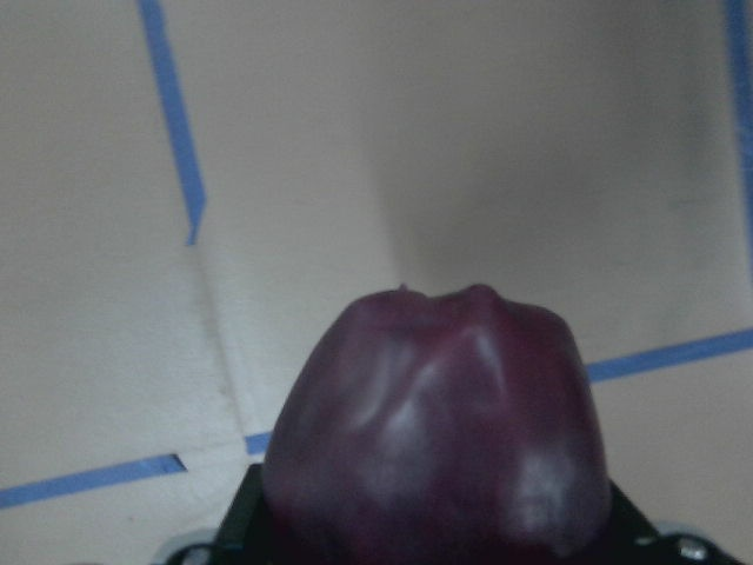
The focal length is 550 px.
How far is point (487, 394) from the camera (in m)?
0.148
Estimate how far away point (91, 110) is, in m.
0.236
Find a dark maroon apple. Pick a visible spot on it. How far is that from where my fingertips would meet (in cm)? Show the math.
Where the fingertips would meet: at (419, 480), depth ≈ 16.0 cm
Dark maroon apple: at (438, 438), depth ≈ 14.7 cm
Forward = object depth - fingertip depth = 14.7 - 16.0 = -1.3 cm
Right of the fingertips ≈ 0.4 cm
Down from the fingertips ≈ -1.6 cm
Total distance = sqrt(forward^2 + right^2 + down^2) = sqrt((-1.3)^2 + 0.4^2 + (-1.6)^2) = 2.1 cm
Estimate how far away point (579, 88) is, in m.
0.233
